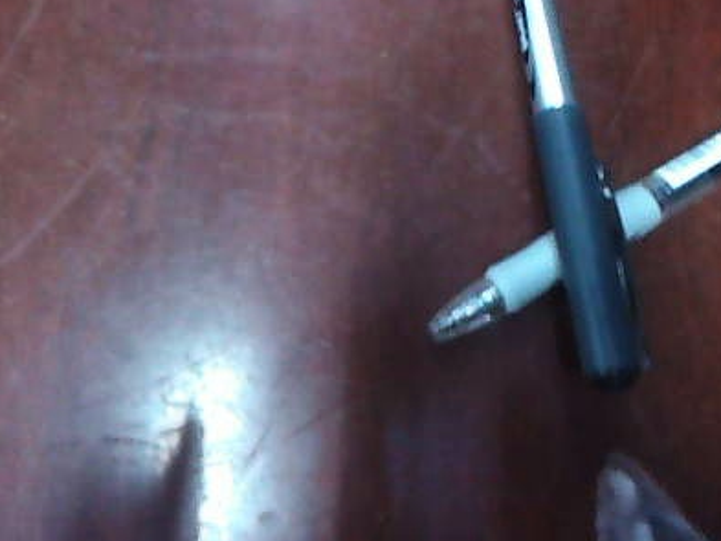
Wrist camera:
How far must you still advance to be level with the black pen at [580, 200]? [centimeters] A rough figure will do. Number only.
8
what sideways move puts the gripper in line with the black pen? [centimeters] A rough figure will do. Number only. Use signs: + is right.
+5
